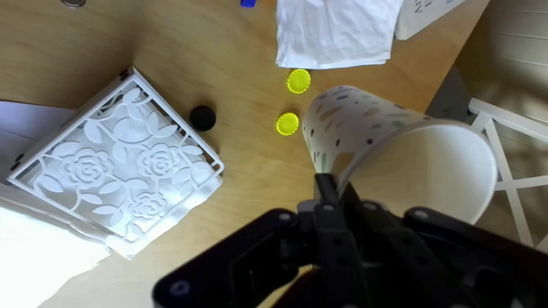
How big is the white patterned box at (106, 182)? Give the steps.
Real span ≈ 16.9 cm
Edge pixels: (65, 218), (182, 120)
Span in pixels = sqrt((182 - 65)^2 + (218 - 120)^2) = 153 px
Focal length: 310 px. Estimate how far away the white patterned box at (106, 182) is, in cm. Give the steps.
Distance = focal length * real span / span in pixels = 310 * 16.9 / 153 = 34.2 cm
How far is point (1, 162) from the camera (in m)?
0.33
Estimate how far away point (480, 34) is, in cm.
114.4
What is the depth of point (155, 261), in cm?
46.5
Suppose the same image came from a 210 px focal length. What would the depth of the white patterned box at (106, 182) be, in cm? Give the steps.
Distance = focal length * real span / span in pixels = 210 * 16.9 / 153 = 23.2 cm
